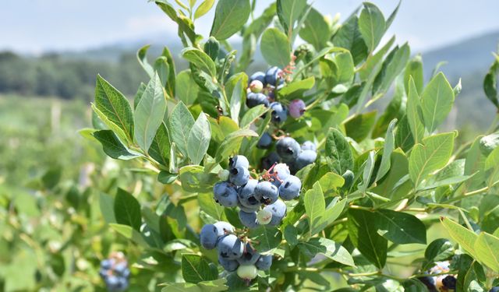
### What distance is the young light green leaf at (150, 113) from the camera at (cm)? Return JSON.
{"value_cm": 45.0}

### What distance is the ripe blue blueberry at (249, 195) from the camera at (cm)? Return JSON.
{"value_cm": 45.8}

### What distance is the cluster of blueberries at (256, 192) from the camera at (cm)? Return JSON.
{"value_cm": 45.8}

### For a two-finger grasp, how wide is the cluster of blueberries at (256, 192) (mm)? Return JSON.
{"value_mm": 50}

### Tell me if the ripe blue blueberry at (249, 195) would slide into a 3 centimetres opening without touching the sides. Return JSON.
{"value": true}

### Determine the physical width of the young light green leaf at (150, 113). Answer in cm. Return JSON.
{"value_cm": 1.7}

